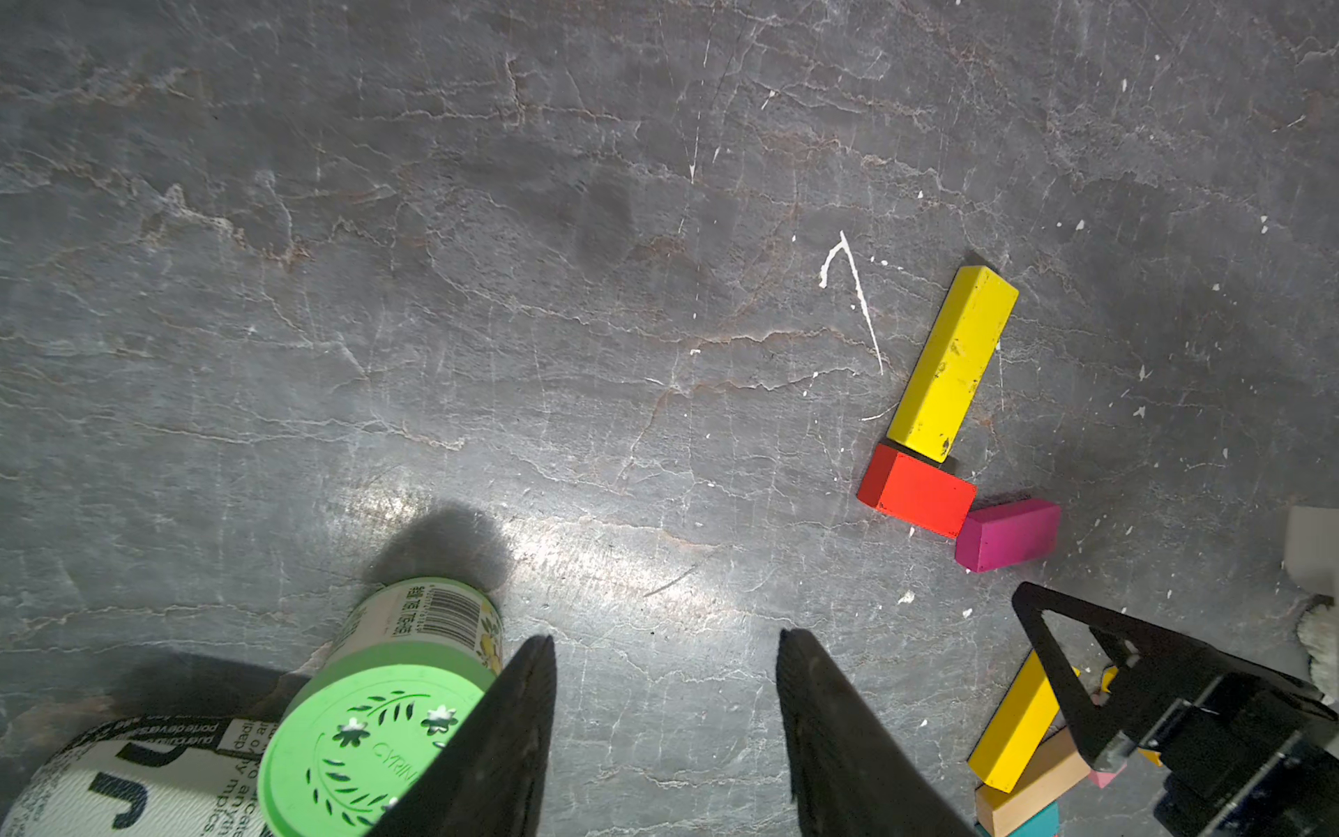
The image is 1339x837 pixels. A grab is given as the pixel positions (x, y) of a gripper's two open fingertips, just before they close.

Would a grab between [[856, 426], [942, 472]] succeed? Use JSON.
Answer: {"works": false, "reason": "off_balance"}

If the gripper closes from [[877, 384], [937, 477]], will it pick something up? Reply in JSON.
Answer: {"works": false, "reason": "blocked"}

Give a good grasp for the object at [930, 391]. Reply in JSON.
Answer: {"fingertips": [[886, 348], [978, 416]]}

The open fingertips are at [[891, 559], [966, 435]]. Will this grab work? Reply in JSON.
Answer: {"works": true}

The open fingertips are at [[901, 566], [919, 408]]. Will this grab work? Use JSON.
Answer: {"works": false, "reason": "blocked"}

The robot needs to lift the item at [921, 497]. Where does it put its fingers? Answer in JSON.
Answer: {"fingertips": [[884, 534], [958, 455]]}

